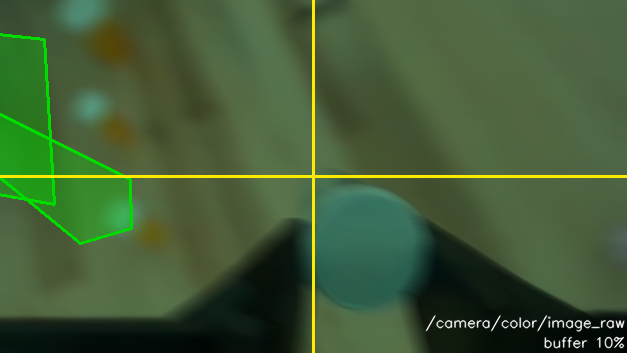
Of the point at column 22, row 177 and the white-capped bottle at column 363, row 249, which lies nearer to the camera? the white-capped bottle at column 363, row 249
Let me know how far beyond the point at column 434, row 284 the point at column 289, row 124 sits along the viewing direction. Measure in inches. The gap is 13.3 inches.
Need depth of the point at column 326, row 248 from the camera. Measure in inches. 3.4 inches from the camera.
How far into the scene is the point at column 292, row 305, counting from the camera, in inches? Looks like 3.1 inches.
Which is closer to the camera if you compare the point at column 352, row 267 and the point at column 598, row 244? Looks like the point at column 352, row 267.
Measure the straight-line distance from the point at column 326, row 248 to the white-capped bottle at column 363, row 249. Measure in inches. About 0.3 inches apart.
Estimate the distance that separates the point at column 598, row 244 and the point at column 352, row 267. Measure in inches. approx 7.5 inches
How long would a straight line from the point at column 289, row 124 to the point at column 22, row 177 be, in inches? About 10.9 inches, straight-line.
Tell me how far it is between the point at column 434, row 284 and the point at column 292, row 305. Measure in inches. About 1.1 inches.
